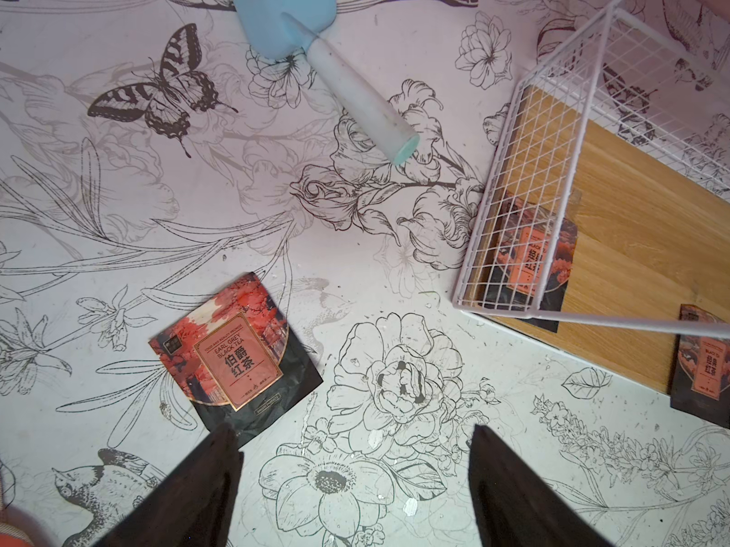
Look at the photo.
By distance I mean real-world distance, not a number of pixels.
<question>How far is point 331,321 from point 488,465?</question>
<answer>15.2 centimeters</answer>
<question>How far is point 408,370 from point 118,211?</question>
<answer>22.6 centimeters</answer>
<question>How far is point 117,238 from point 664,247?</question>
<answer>44.4 centimeters</answer>
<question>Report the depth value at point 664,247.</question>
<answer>28.8 centimeters</answer>
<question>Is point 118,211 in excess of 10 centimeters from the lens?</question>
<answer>yes</answer>
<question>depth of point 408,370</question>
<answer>23.8 centimeters</answer>
